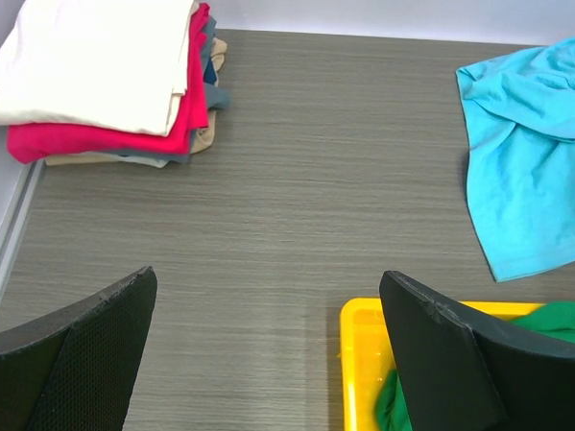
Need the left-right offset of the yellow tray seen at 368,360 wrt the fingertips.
right by 9.7 cm
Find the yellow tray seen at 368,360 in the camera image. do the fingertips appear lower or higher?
higher
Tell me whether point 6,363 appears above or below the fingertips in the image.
below
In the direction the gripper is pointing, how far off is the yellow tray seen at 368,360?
6.8 cm
